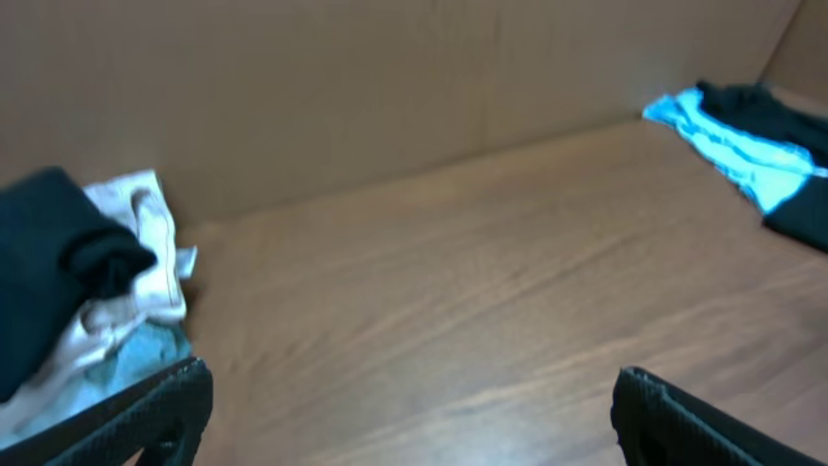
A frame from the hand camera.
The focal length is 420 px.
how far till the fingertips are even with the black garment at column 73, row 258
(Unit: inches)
Roughly 8.8 in

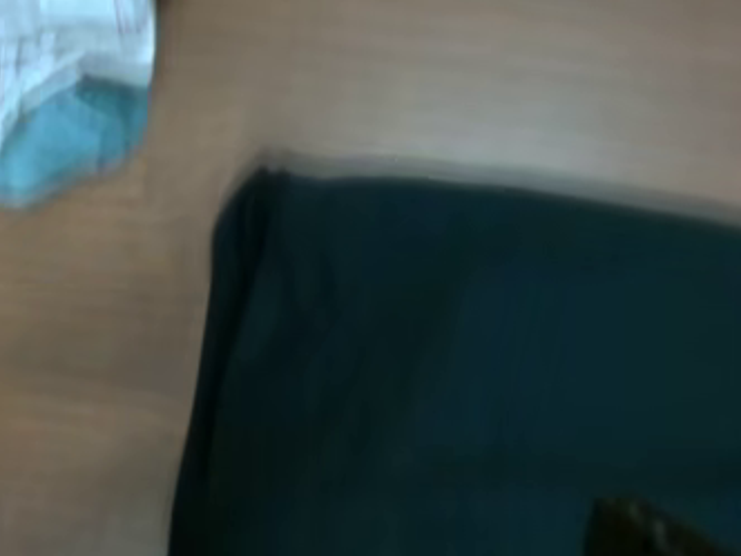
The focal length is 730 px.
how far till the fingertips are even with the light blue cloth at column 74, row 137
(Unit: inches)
Roughly 10.2 in

